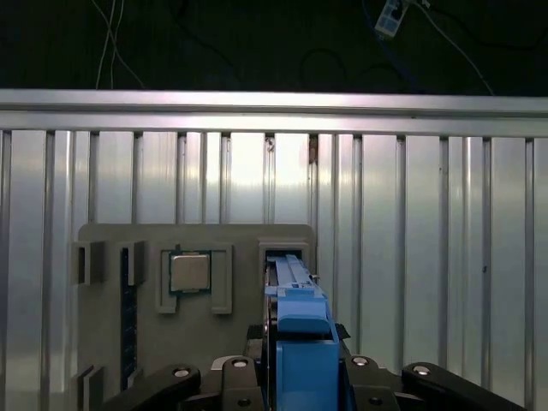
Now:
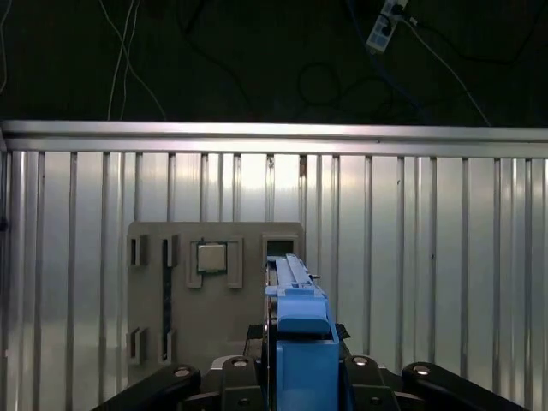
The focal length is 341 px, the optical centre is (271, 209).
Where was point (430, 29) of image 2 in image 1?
[444, 12]
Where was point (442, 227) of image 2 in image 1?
[498, 230]
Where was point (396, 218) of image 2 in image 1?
[438, 219]
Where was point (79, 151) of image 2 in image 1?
[14, 130]
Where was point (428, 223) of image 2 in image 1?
[480, 225]
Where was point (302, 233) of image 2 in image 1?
[313, 239]
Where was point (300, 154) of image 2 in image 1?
[310, 133]
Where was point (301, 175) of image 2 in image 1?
[311, 162]
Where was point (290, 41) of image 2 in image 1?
[292, 25]
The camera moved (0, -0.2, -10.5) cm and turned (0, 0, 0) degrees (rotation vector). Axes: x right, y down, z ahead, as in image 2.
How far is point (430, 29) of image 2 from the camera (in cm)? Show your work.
Match in image 1: (444, 12)
Lens distortion: small
With the camera's turn undone = (444, 12) rotated by (0, 0, 0) degrees = (444, 12)
Parallax in y = 12 - 29 = -17 px
Pixels from centre = 12 - 209 = -197 px
Depth = (focal length · move down - pixels from centre · move ahead) / parallax = (341 · (-0.2) - (-197) · (-10.5)) / (-17) = (-68.2 - 2068.5) / (-17) = -2136.7 / (-17) = 125.7 cm
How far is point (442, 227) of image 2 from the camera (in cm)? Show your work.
Match in image 1: (498, 230)
Lens distortion: small
With the camera's turn undone = (498, 230) rotated by (0, 0, 0) degrees = (498, 230)
Parallax in x = 498 - 442 = 56 px
Pixels from centre = 498 - 271 = 227 px
Depth = (focal length · move right - pixels from centre · move ahead) / parallax = (341 · 0 - 227 · (-10.5)) / 56 = (0 - (-2383.5)) / 56 = 2383.5 / 56 = 42.6 cm
